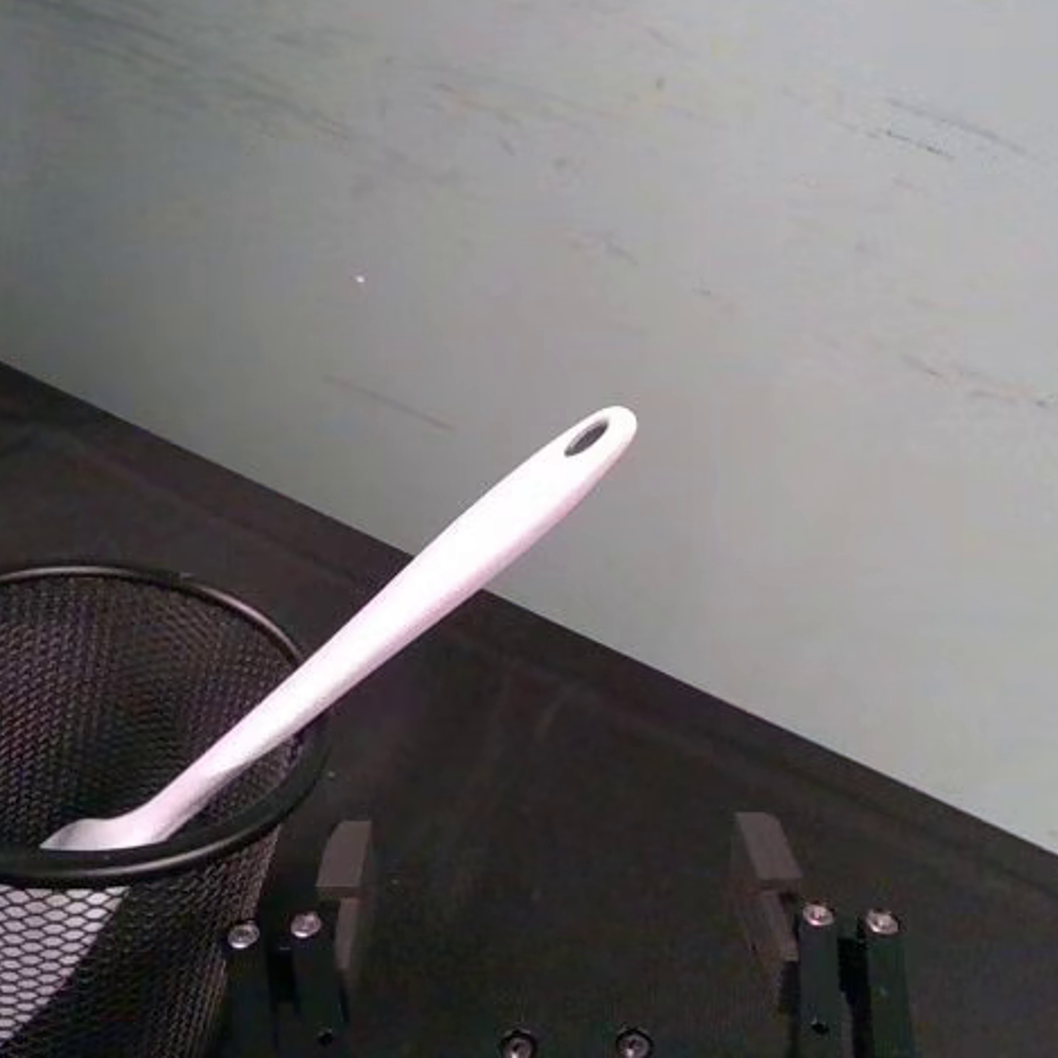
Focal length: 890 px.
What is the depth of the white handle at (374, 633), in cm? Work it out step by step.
Actual size ≈ 12.8 cm
Edges: (150, 826), (631, 414)
Apparent size = √((631 − 150)² + (826 − 414)²) = 633 px
Depth = focal length × actual size / apparent size = 890 × 12.8 / 633 = 18.0 cm
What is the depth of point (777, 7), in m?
0.573
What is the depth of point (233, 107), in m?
0.709
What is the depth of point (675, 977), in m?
0.280
